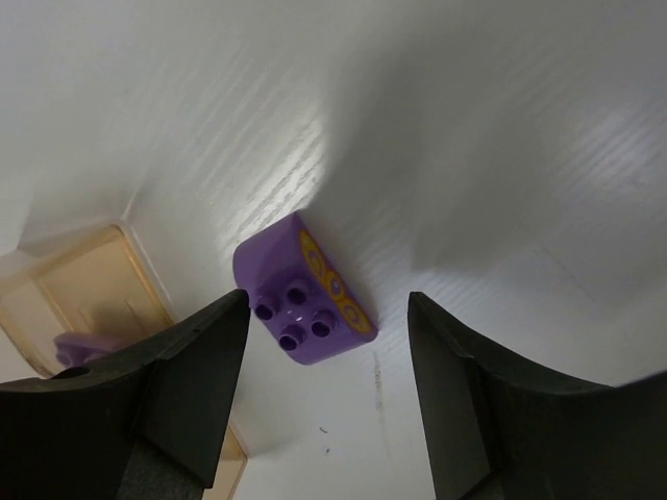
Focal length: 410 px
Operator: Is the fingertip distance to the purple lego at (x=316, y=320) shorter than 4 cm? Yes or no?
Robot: yes
